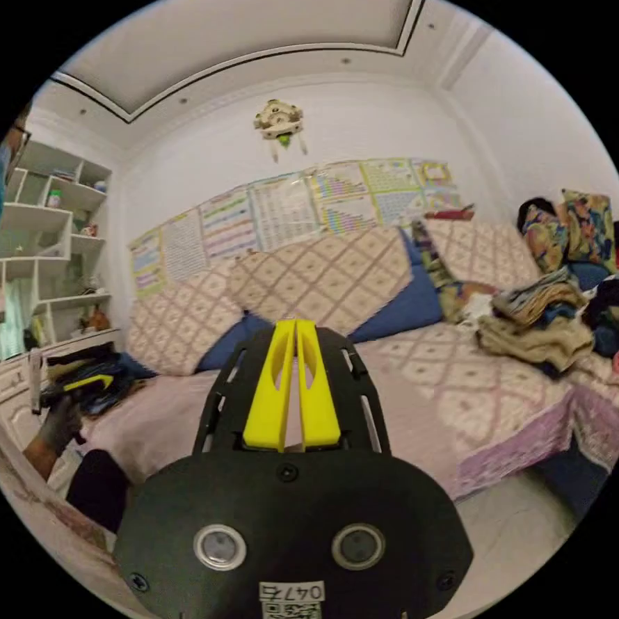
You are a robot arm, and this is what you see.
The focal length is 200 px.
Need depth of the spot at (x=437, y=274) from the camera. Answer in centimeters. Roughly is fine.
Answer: The spot at (x=437, y=274) sits about 123 cm away.
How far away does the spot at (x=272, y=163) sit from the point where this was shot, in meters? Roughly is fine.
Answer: It's 1.70 m away.
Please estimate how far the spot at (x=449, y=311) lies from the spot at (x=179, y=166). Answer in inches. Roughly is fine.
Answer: 124 in or so.
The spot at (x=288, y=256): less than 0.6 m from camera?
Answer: Nope.
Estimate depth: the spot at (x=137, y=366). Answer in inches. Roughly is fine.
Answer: The spot at (x=137, y=366) sits about 48 in away.
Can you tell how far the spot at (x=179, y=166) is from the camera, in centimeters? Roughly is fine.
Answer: The depth is 172 cm.
